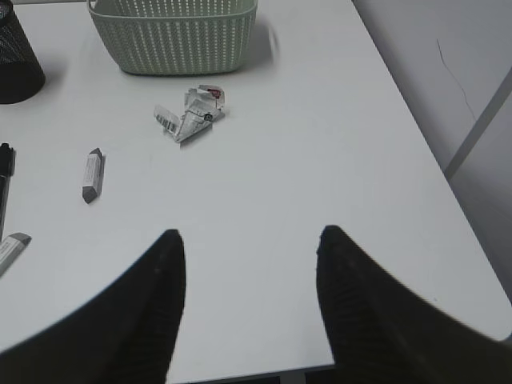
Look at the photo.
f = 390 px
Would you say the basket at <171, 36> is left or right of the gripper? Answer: For the basket at <171, 36>, it's left.
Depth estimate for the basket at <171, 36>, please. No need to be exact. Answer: I'd say 458 mm.
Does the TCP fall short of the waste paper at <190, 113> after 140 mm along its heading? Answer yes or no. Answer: Yes.
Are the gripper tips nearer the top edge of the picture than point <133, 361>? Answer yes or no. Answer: Yes.
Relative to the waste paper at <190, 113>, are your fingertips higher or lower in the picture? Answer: The fingertips are lower in the picture.
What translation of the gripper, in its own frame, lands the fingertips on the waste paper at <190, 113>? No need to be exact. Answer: Shift 66 mm left, 45 mm down and 340 mm forward.
